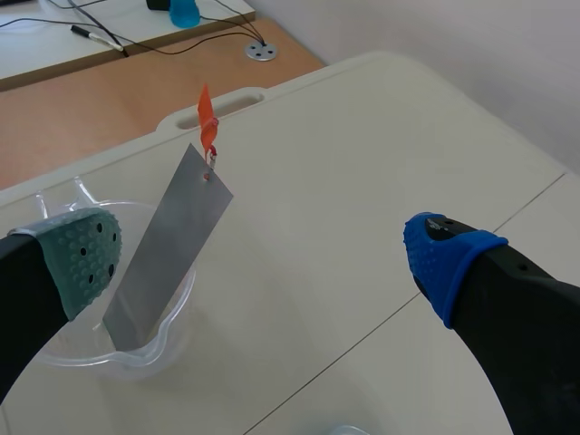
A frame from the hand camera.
### Does the gap between the lens and the surface at (450, 316) exceed 20 cm?
nope

### Could you estimate how far the surface at (456, 175) is from the camera? Use a full sentence.
The surface at (456, 175) has a depth from the camera of 36.1 cm.

### What distance is the surface at (177, 265) from the camera at? Use a full sentence.
The distance from the camera to the surface at (177, 265) is 18.9 cm.

### Now find how far the surface at (456, 175) is from the surface at (517, 387). Use a full sentence.
The real-world distance between the surface at (517, 387) and the surface at (456, 175) is approximately 32.0 cm.

### Estimate how far from the lens the surface at (268, 195) is. Use a full sentence.
From the lens, the surface at (268, 195) is about 32.5 cm away.

